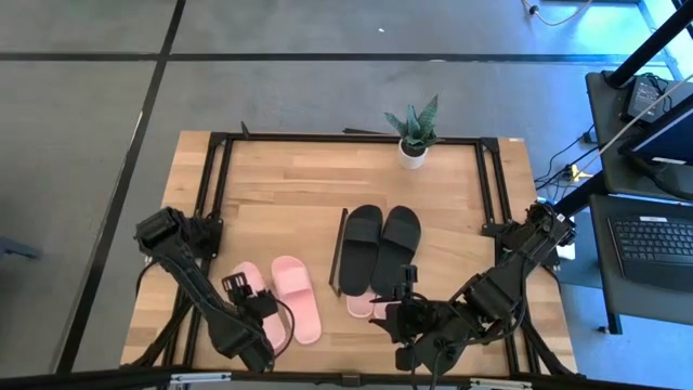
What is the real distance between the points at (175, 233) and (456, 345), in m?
0.546
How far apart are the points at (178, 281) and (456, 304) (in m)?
0.486
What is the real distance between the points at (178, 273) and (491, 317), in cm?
53.7
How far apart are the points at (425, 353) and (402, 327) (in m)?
0.061
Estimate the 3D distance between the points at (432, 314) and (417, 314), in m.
0.025
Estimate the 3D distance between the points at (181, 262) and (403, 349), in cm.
42.8
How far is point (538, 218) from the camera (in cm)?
64.3
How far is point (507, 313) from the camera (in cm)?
51.2
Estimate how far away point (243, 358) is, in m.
0.720
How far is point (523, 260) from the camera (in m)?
0.563
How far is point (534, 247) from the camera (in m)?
0.576
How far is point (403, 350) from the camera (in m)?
0.607
